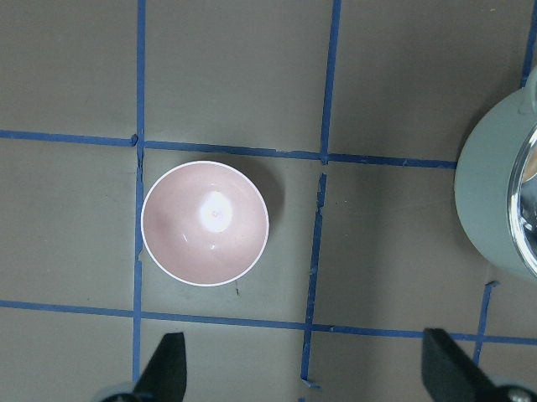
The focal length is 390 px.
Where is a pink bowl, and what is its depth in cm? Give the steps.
Pixel: (204, 213)
Opposite edges: (142, 223), (268, 223)
Size in the image = 268 - 142 = 126 px
Physical size ~ 15.1 cm
Depth = focal length * physical size / size in the image = 390 * 15.1 / 126 = 46.7 cm
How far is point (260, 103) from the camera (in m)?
0.496
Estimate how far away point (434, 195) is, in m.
0.511
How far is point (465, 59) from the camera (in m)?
0.482
